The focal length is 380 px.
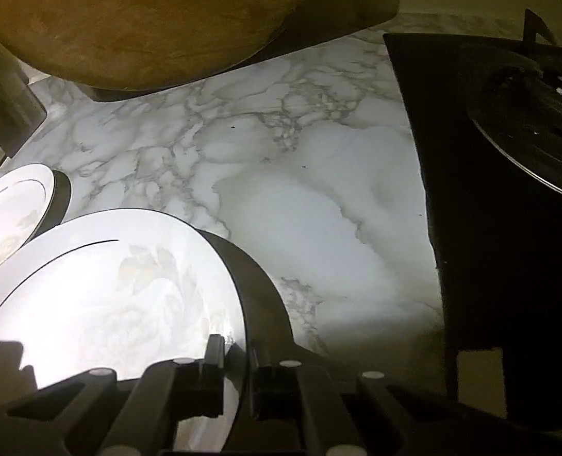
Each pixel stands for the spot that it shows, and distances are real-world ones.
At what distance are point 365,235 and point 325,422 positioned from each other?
16.3 cm

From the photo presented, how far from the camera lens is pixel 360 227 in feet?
0.740

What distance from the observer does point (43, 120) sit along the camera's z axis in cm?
43.8

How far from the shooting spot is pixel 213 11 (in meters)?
0.337

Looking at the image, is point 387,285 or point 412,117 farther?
point 412,117

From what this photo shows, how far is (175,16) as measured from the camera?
33.2cm

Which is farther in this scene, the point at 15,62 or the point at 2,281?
the point at 15,62

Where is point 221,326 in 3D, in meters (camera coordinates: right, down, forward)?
(-0.023, 0.039, 0.146)

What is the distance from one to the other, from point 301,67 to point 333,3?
103mm

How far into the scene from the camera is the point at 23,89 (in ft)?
1.331

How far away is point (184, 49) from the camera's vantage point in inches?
14.29

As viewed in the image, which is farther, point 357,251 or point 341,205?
point 341,205

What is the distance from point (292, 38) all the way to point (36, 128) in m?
0.347

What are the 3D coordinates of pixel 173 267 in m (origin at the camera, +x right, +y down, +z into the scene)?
(-0.052, 0.019, 0.182)

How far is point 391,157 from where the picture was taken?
261 mm

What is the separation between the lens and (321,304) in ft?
0.644

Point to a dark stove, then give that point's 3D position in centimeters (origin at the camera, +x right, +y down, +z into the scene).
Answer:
(553,215), at (17.0, -1.1, 19.4)

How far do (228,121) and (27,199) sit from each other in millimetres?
208
